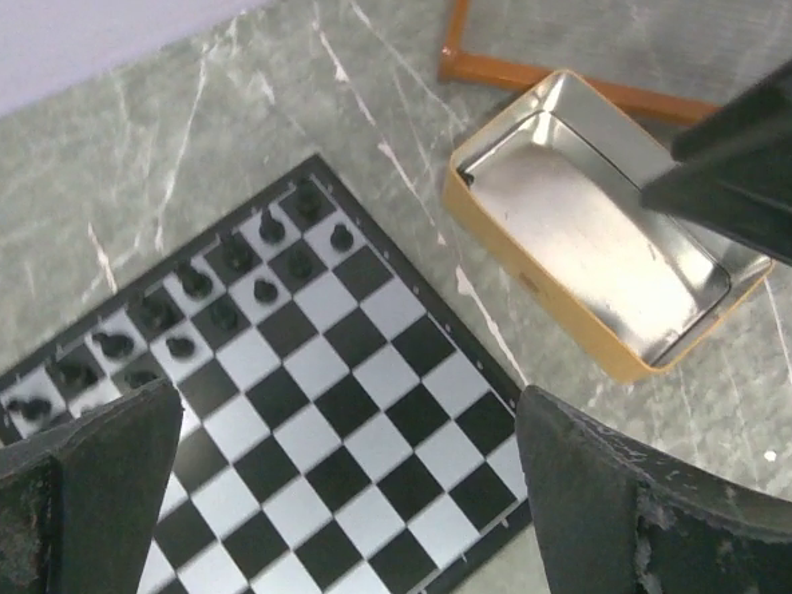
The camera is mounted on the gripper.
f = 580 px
How far forward along the gripper's pointing direction does the board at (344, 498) sit relative to the gripper's fingertips?
6.1 cm
What lateral offset separates the board from the gripper's fingertips?
left by 1.0 cm
